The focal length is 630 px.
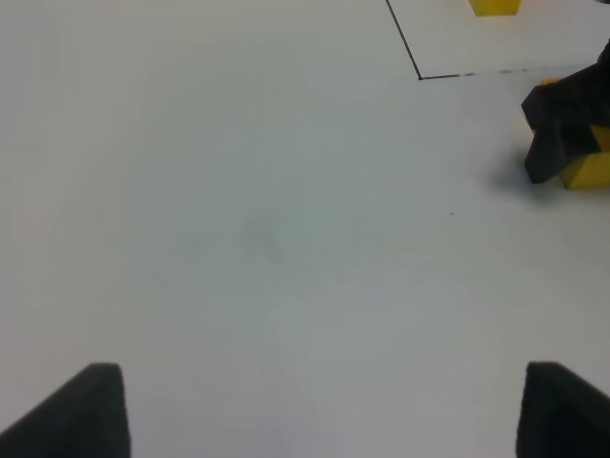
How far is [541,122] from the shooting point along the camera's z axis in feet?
1.376

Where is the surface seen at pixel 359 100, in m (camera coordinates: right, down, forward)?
(0.044, -0.104, 0.512)

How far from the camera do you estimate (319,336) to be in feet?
1.276

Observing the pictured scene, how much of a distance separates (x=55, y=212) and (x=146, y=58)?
0.549 ft

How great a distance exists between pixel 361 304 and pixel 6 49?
0.371m

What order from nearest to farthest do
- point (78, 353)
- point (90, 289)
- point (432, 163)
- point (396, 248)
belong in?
point (78, 353) < point (90, 289) < point (396, 248) < point (432, 163)

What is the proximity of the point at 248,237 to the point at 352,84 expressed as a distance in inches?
6.85

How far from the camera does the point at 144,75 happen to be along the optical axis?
521 millimetres

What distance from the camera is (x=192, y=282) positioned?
408 millimetres

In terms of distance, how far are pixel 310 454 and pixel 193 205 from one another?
18.8cm

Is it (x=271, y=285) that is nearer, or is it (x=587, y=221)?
(x=271, y=285)

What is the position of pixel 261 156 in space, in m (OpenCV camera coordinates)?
(-0.032, -0.054, 0.474)

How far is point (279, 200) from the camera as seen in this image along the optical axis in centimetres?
45.0

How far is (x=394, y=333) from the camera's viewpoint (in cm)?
39.2

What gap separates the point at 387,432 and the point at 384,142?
0.732ft

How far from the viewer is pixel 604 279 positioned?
1.379 feet

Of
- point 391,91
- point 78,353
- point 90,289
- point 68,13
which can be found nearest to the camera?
point 78,353

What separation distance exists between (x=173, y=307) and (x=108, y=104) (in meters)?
0.193

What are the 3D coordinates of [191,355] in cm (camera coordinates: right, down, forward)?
(-6.8, 7.5, 37.9)

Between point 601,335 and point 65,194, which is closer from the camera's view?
point 601,335

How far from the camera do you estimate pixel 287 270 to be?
41.6cm

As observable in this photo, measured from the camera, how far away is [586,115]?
39.6 cm

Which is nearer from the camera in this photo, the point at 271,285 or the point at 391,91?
the point at 271,285
